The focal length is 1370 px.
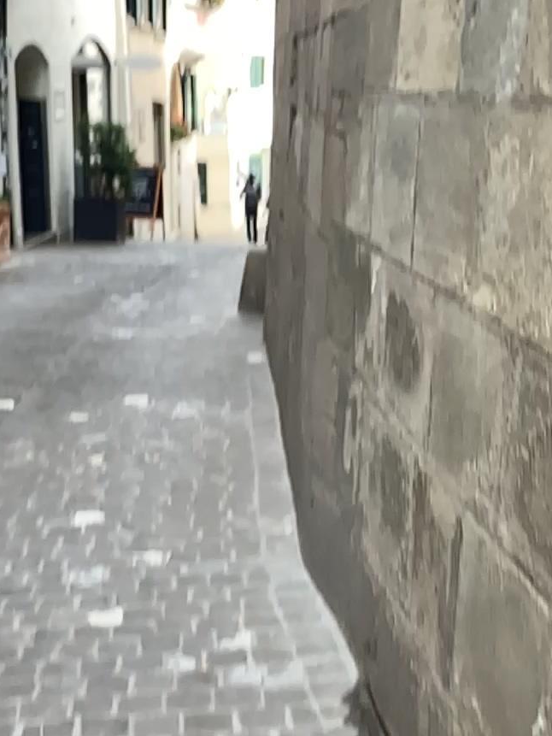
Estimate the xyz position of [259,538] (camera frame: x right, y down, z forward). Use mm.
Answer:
(-55, 545, 4378)

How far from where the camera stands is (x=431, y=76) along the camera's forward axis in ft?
8.79

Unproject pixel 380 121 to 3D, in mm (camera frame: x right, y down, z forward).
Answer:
(240, -568, 3199)

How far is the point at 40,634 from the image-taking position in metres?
3.58

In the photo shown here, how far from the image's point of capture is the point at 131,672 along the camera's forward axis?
3.32 metres

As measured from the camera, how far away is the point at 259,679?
129 inches

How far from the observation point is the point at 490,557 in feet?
7.49

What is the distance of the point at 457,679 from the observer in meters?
2.47

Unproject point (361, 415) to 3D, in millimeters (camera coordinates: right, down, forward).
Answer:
(211, 121, 3417)

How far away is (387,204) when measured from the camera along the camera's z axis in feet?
10.3

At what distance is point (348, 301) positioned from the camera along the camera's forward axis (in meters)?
3.72

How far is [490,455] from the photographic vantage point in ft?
7.49
